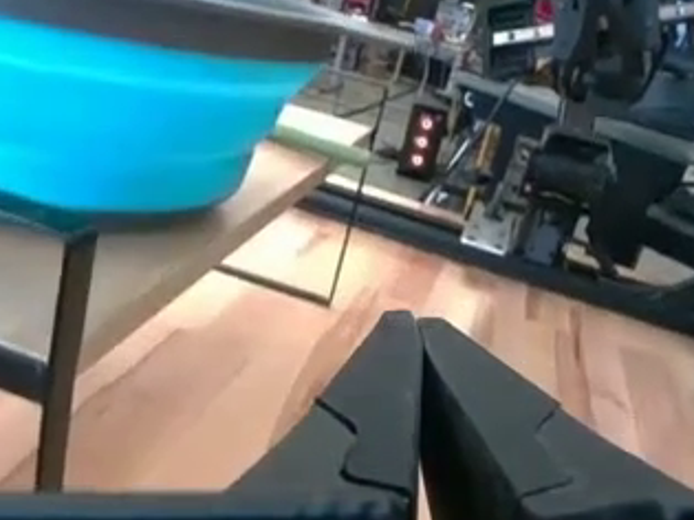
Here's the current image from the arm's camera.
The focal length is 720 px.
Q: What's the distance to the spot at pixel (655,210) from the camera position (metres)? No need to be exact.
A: 0.91 m
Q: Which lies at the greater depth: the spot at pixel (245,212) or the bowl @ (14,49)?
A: the spot at pixel (245,212)
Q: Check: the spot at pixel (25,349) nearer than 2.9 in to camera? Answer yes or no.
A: no
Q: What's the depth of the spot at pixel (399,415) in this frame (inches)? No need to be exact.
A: 3 in
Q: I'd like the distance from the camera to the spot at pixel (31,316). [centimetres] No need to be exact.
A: 18 cm
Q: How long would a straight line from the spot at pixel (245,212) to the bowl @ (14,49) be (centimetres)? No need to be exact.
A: 12 cm
